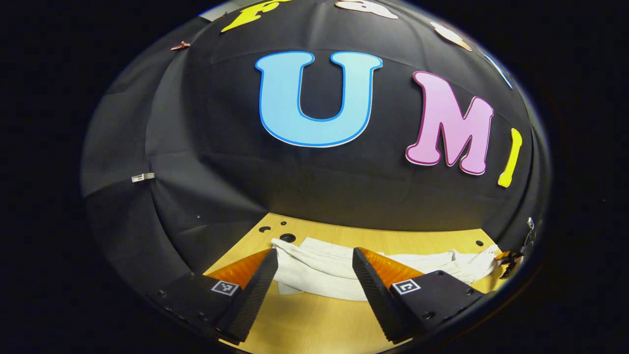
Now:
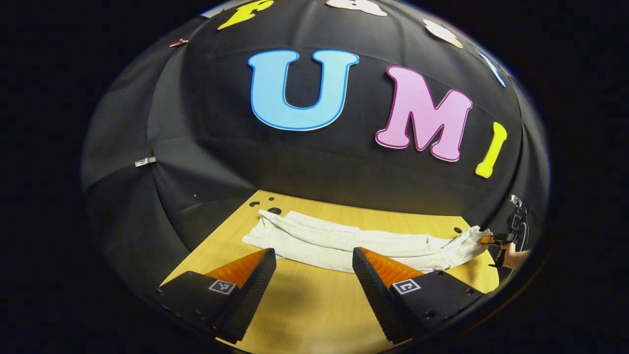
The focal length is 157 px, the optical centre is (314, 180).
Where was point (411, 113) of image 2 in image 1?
[441, 124]
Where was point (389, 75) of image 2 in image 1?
[416, 81]
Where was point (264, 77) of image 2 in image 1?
[274, 83]
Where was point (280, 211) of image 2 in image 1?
[294, 238]
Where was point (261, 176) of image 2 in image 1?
[272, 198]
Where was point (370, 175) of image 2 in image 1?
[397, 195]
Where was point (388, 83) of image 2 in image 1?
[416, 91]
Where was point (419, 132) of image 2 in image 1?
[449, 145]
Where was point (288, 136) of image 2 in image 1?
[304, 154]
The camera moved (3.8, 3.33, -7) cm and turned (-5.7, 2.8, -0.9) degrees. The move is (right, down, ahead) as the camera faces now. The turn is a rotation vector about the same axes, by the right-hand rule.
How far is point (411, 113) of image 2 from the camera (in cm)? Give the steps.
Match in image 1: (441, 124)
Lens distortion: too large to triangulate
Depth by eye: about 36.1 cm
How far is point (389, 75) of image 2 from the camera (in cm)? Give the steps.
Match in image 1: (416, 81)
Lens distortion: too large to triangulate
Depth by eye: about 31.5 cm
